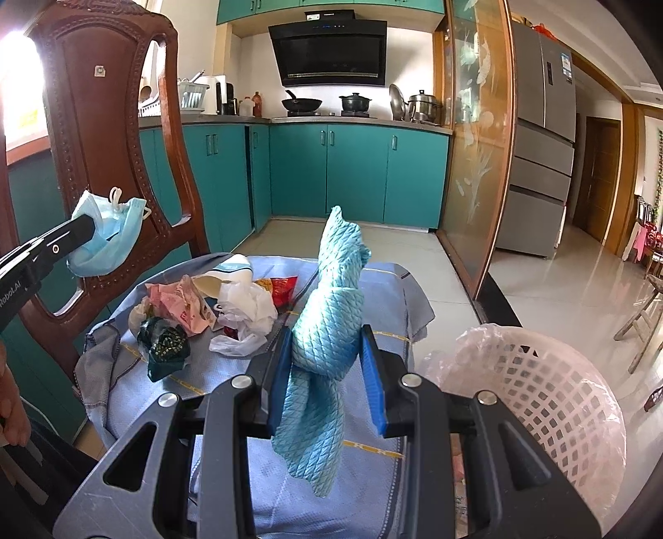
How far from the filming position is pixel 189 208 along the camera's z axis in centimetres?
44.2

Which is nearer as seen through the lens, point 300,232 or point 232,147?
point 232,147

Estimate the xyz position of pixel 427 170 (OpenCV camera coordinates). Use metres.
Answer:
(0.680, -0.674, 1.558)

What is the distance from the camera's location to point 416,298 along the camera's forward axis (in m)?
0.481

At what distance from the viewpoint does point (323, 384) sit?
0.340 ft

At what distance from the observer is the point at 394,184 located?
1.650 meters

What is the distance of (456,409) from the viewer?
0.206ft

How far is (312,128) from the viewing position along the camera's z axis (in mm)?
1542

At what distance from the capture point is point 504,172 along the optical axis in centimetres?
77.4

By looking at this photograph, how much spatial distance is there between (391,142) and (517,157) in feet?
2.933

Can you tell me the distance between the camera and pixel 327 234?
12.3cm

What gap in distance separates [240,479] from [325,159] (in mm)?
1784

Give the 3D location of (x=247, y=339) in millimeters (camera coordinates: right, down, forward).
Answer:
(-90, 79, 269)

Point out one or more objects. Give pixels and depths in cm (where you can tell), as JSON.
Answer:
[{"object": "glass partition", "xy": [473, 165]}, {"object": "fridge", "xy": [534, 145]}, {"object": "white lattice basket", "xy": [551, 398]}, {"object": "blue tablecloth", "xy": [373, 290], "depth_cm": 39.3}, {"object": "turquoise quilted cloth", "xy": [331, 331], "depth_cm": 10.3}]

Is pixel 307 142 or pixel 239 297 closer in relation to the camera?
pixel 239 297

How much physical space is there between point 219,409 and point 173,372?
0.821 ft

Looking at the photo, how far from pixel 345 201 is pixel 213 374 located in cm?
164.9

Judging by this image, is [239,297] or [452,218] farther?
[452,218]
